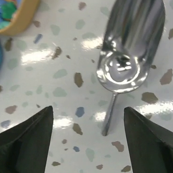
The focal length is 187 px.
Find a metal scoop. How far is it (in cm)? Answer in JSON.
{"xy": [131, 38], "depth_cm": 19.2}
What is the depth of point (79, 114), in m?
0.265
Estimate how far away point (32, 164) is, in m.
0.098
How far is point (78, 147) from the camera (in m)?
0.272
